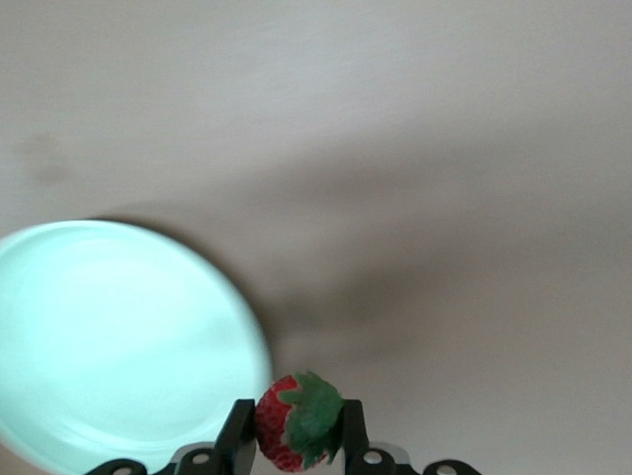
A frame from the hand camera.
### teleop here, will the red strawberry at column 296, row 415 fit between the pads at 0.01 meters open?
no

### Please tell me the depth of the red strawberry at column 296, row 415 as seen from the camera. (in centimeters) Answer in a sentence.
The red strawberry at column 296, row 415 sits 14.3 centimeters from the camera.

